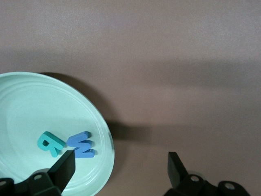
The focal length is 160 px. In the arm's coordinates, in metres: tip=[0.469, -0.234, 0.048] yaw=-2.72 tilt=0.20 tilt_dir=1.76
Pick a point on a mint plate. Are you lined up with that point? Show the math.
Mint plate: at (24, 110)
Going straight down, the gripper lands at: (126, 133)
Gap right in the picture ≈ -0.135 m
Gap up in the picture ≈ 0.035 m
Picture right, in the arm's axes = (cos(yaw), sin(yaw)) = (cos(-2.72), sin(-2.72)) = (-0.912, -0.409)
Picture up, in the arm's axes = (-sin(yaw), cos(yaw)) = (0.409, -0.912)
Move = gap right × picture right + gap up × picture up = -0.135 × (-0.912, -0.409) + 0.035 × (0.409, -0.912) = (0.137, 0.023) m
New position = tip + move = (0.469, -0.234) + (0.137, 0.023) = (0.606, -0.211) m
Distance to move = √(0.137² + 0.023²) = 0.139 m
Lined up (within 0.02 m)? 0.139 ≥ 0.02, so no
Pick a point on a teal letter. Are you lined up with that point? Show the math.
Teal letter: at (50, 142)
Going straight down, the gripper lands at: (126, 133)
Gap right in the picture ≈ -0.102 m
Gap up in the picture ≈ -0.008 m
Picture right, in the arm's axes = (cos(yaw), sin(yaw)) = (cos(-2.72), sin(-2.72)) = (-0.912, -0.409)
Picture up, in the arm's axes = (-sin(yaw), cos(yaw)) = (0.409, -0.912)
Move = gap right × picture right + gap up × picture up = -0.102 × (-0.912, -0.409) + (-0.008) × (0.409, -0.912) = (0.090, 0.049) m
New position = tip + move = (0.469, -0.234) + (0.090, 0.049) = (0.559, -0.185) m
Distance to move = √(0.090² + 0.049²) = 0.102 m
Lined up (within 0.02 m)? 0.102 ≥ 0.02, so no
